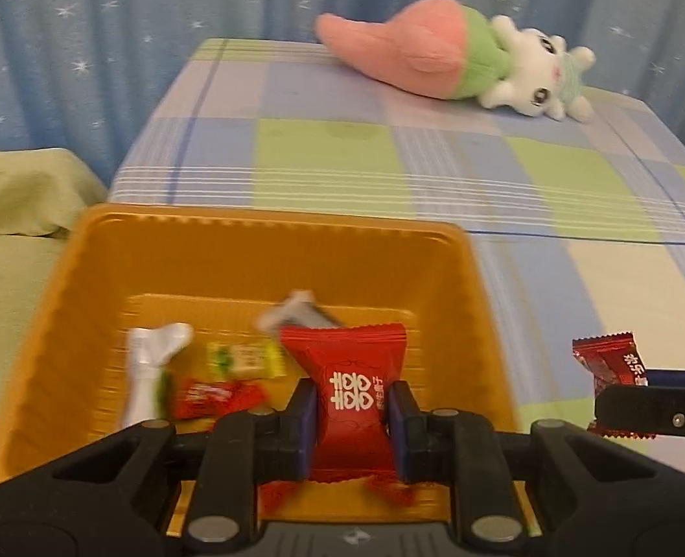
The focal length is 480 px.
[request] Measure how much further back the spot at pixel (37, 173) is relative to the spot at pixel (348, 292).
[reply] 373 millimeters
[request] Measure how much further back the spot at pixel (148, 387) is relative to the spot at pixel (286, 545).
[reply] 208 millimeters
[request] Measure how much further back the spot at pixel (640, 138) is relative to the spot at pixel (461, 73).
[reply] 97 millimeters
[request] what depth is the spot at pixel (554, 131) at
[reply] 588 millimeters
